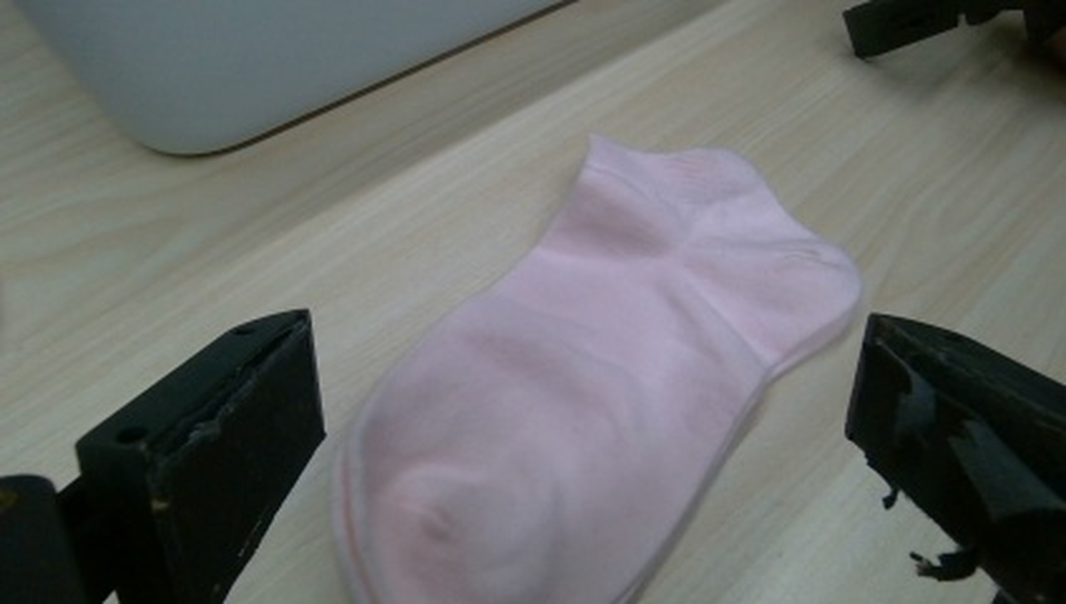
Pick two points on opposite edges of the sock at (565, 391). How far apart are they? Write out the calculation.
True size ~ 8.7 cm
Opposite edges: (460, 307), (695, 496)
Size in the image = sqrt((695 - 460)**2 + (496 - 307)**2) = 302 px
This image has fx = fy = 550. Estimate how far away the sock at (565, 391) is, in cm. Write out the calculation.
Distance from the camera = focal length * true size / size in the image = 550 * 8.7 / 302 = 15.8 cm
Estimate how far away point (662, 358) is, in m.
0.170
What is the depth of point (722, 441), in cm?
15.8
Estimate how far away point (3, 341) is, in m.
0.154
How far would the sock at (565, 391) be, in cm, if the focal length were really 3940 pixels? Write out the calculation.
Distance from the camera = focal length * true size / size in the image = 3940 * 8.7 / 302 = 113.5 cm
